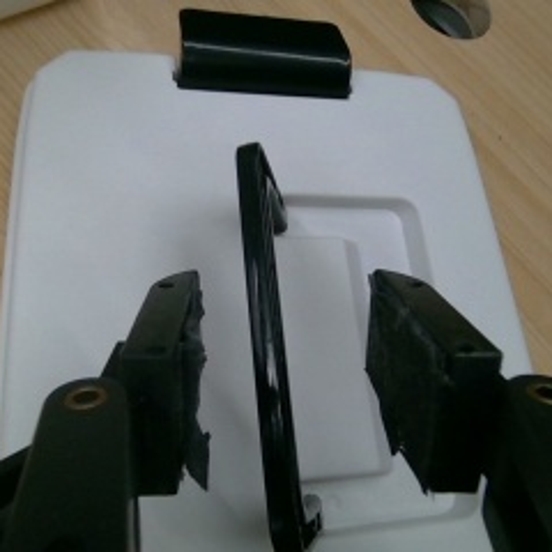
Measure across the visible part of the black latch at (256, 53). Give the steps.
Real span ~ 6.5 cm
Endpoints: (182, 48), (350, 60)
Span in pixels = sqrt((350 - 182)**2 + (60 - 48)**2) = 168 px
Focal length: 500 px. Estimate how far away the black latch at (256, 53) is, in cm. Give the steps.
Depth = focal length * real span / span in pixels = 500 * 6.5 / 168 = 19.3 cm
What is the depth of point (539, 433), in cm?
6.2
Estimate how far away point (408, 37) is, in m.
0.256
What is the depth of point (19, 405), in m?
0.135
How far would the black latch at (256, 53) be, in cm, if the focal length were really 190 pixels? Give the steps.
Depth = focal length * real span / span in pixels = 190 * 6.5 / 168 = 7.4 cm
